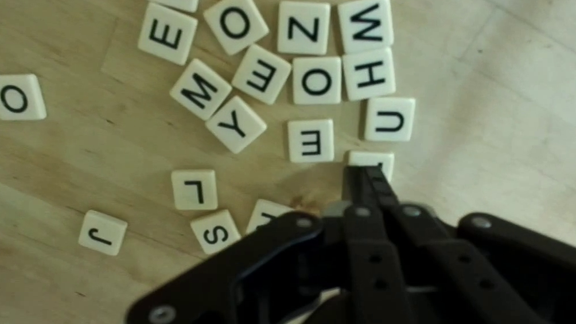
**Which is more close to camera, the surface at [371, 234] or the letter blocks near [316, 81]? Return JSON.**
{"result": "surface at [371, 234]"}

